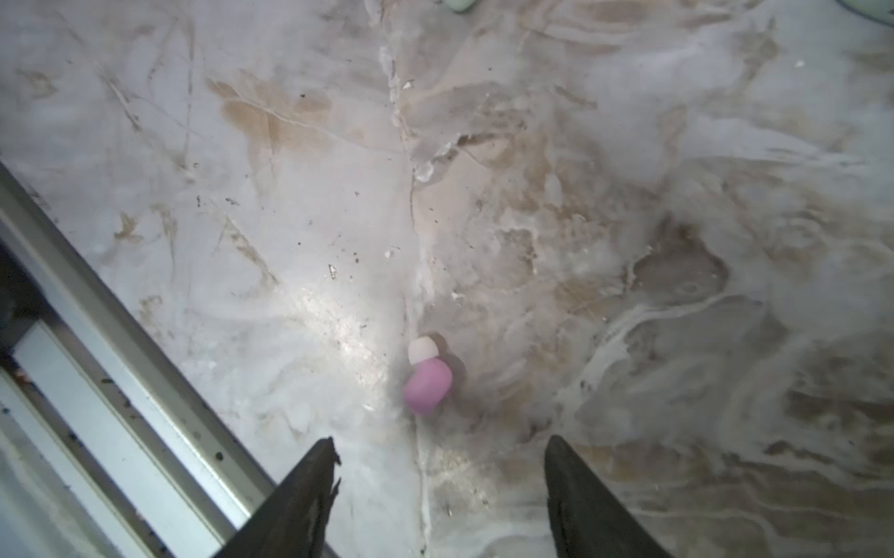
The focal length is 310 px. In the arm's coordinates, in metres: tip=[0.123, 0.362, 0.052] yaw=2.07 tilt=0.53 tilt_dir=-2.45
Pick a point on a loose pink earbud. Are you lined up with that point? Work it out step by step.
Loose pink earbud: pixel (429, 386)
Going straight down, the gripper lands at: (446, 409)
Error right in the image: about -0.006 m
Error up in the image: about 0.012 m
Image right, in the arm's axes = (cos(yaw), sin(yaw)) = (cos(2.07), sin(2.07)) = (-0.479, 0.878)
Image up, in the arm's axes = (-sin(yaw), cos(yaw)) = (-0.878, -0.479)
Move = error right * image right + error up * image up = -0.006 * (-0.479, 0.878) + 0.012 * (-0.878, -0.479) = (-0.008, -0.011) m
Goal = tip + move = (0.123, 0.362) + (-0.008, -0.011) = (0.115, 0.351) m
Distance to move = sqrt((-0.008)^2 + (-0.011)^2) = 0.014 m
Lined up (within 0.02 m)? 0.014 < 0.02, so yes
